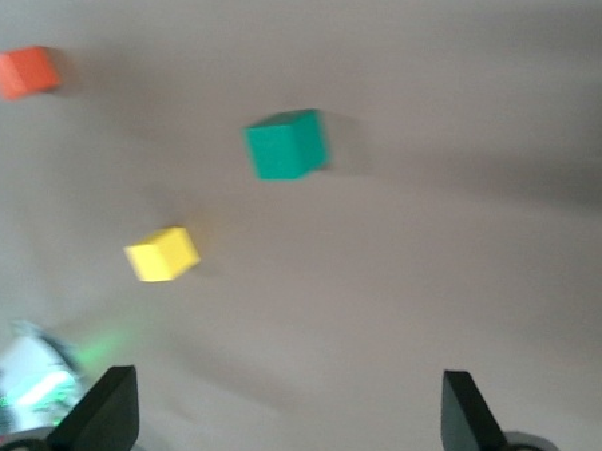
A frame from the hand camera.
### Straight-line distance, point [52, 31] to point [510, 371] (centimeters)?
~62.8 cm

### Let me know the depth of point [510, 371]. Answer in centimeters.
~46.5 cm

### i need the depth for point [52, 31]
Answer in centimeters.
~62.0 cm

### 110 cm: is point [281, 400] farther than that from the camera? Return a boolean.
false

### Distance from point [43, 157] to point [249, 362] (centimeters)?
~41.8 cm

